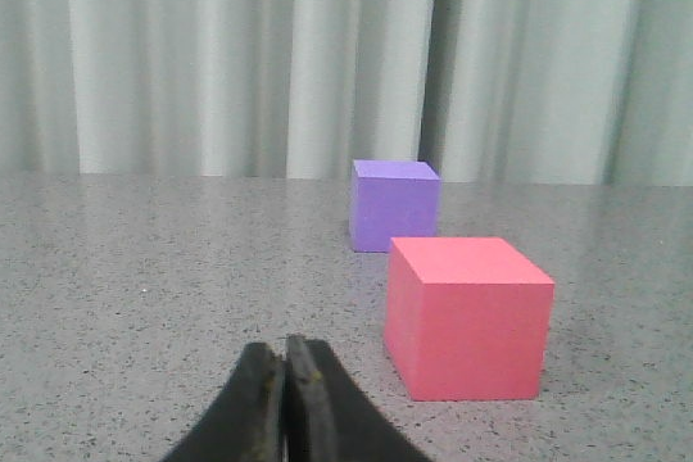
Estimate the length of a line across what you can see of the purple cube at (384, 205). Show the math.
Real size ≈ 6.5 cm
Opposite edges: (351, 205), (438, 207)
Size in pixels = sqrt((438 - 351)^2 + (207 - 205)^2) = 87 px
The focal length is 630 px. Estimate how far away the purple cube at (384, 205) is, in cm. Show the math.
Distance from the camera = focal length * real size / size in pixels = 630 * 6.5 / 87 = 47.1 cm
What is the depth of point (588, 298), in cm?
41.2
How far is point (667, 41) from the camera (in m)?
0.696
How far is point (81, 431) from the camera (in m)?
0.268
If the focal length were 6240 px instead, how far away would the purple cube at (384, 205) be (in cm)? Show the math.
Distance from the camera = focal length * real size / size in pixels = 6240 * 6.5 / 87 = 466.2 cm
